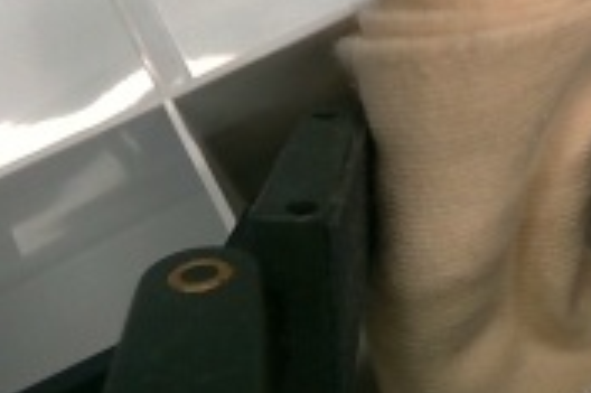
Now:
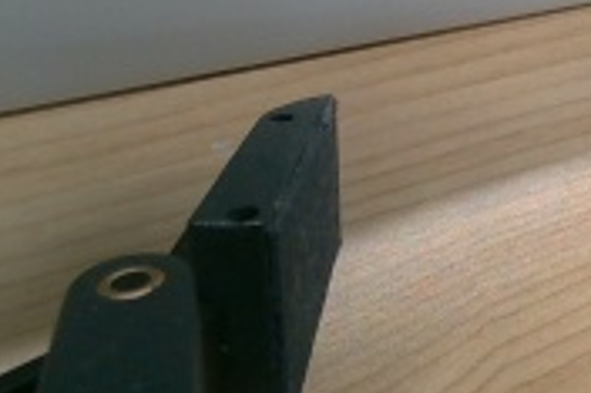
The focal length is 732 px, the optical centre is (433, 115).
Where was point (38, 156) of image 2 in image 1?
out of view
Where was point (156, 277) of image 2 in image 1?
on the gripper
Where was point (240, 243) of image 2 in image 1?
on the gripper
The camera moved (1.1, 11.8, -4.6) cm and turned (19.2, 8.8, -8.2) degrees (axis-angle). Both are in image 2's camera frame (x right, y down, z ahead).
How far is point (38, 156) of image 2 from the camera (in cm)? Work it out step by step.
Match in image 1: out of view, so can't triangulate
Depth by eye ≈ 13.2 cm
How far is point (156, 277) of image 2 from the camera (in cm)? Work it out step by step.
Match in image 1: it moves with the camera, so can't triangulate
Depth by eye ≈ 6.6 cm
